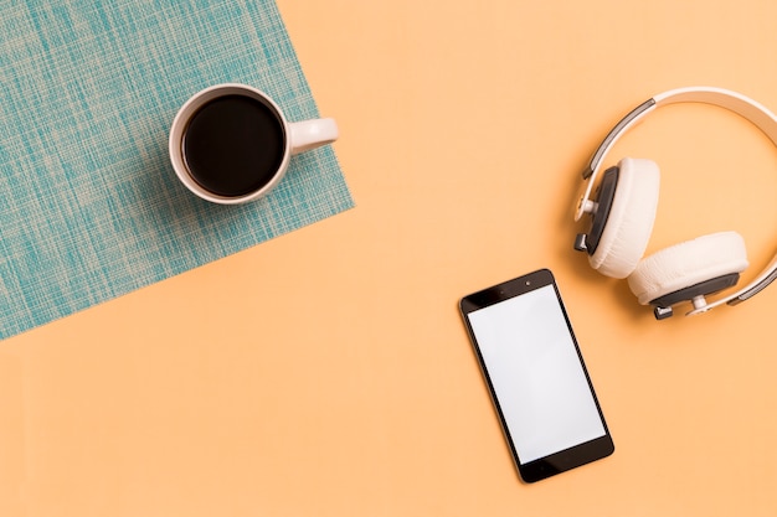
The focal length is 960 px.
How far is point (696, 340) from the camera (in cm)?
75.2
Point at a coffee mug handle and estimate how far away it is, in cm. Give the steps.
Location: (312, 134)
Edge pixels: (291, 139), (336, 128)
Size in pixels = √((336 - 291)² + (139 - 128)²) = 46 px
Physical size ≈ 3.1 cm
Depth = focal length × physical size / size in pixels = 960 × 3.1 / 46 = 64.7 cm
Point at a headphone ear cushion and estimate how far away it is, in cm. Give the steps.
Location: (688, 265)
Edge pixels: (629, 287), (744, 244)
Size in pixels = √((744 - 629)² + (287 - 244)²) = 123 px
Physical size ≈ 8.7 cm
Depth = focal length × physical size / size in pixels = 960 × 8.7 / 123 = 67.9 cm
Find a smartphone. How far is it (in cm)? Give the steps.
Location: (536, 376)
Edge pixels: (502, 284), (571, 468)
Size in pixels = √((571 - 502)² + (468 - 284)²) = 197 px
Physical size ≈ 15.2 cm
Depth = focal length × physical size / size in pixels = 960 × 15.2 / 197 = 74.1 cm
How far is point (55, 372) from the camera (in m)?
0.72
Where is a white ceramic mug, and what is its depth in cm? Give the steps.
Location: (238, 143)
Edge pixels: (170, 150), (336, 132)
Size in pixels = √((336 - 170)² + (150 - 132)²) = 167 px
Physical size ≈ 11.5 cm
Depth = focal length × physical size / size in pixels = 960 × 11.5 / 167 = 66.1 cm
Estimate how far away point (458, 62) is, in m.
0.74
